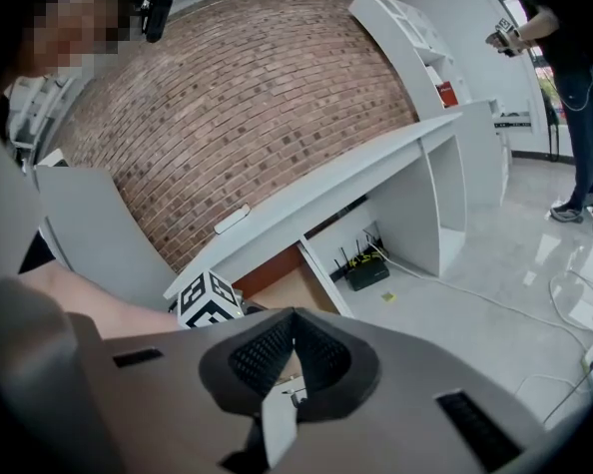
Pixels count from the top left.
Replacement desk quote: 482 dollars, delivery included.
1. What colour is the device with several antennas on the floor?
Black
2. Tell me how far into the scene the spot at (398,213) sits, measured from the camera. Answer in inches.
27.3 inches.
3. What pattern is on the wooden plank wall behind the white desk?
The wall is brick, not wooden planks.
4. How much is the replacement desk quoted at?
The replacement desk is quoted at 482 dollars.
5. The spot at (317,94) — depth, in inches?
27.6 inches.
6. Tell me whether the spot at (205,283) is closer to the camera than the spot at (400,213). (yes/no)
Yes.
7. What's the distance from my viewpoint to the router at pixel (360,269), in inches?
37.4 inches.
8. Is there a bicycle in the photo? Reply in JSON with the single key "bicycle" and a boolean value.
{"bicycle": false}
